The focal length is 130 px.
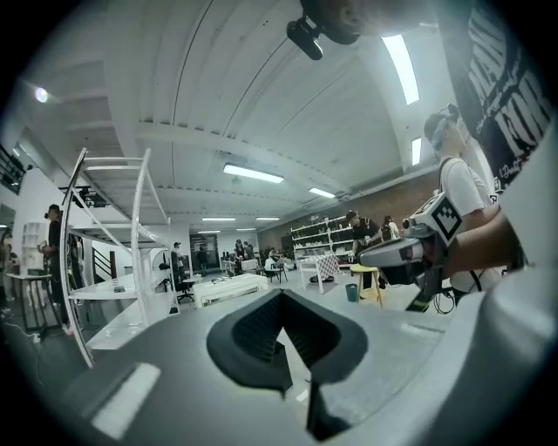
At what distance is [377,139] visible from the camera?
1.972 metres

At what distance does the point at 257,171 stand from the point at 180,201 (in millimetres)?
3082

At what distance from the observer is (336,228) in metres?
4.496

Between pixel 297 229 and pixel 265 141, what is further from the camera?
pixel 297 229

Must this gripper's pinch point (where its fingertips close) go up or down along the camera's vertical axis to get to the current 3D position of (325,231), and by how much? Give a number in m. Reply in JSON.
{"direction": "down", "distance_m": 0.250}

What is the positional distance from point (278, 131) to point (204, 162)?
4.911ft

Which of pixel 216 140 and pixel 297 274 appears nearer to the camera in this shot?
pixel 216 140

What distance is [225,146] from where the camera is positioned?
1.726 metres

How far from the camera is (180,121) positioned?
1.221m

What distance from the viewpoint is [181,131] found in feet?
4.260

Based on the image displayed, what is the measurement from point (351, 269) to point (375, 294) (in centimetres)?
53.7

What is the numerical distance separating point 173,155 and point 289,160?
2196 millimetres

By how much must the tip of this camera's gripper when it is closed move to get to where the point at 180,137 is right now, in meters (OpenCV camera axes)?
(-1.322, -1.203, 1.196)

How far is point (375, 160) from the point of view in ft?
8.917

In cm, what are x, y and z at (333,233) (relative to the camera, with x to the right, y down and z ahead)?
(196.3, 35.5, 457.5)

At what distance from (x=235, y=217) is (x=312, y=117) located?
15.445 feet

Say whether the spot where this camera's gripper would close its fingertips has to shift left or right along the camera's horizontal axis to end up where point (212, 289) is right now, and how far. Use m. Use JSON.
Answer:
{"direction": "left", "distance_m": 0.367}

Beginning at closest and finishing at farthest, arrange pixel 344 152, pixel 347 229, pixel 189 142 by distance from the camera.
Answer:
1. pixel 189 142
2. pixel 344 152
3. pixel 347 229

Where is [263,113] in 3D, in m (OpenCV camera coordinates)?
(-0.213, -1.463, 1.433)

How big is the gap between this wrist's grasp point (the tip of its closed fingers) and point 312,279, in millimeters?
4010

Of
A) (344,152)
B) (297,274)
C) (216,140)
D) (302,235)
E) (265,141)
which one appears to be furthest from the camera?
(302,235)

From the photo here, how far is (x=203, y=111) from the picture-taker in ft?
3.919

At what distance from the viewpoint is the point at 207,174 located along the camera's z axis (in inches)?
101.31

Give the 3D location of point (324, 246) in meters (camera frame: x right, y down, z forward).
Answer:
(1.726, 0.909, 4.828)

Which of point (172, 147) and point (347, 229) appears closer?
point (172, 147)

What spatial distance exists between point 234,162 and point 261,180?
38.85 inches

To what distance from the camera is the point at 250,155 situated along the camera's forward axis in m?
2.012
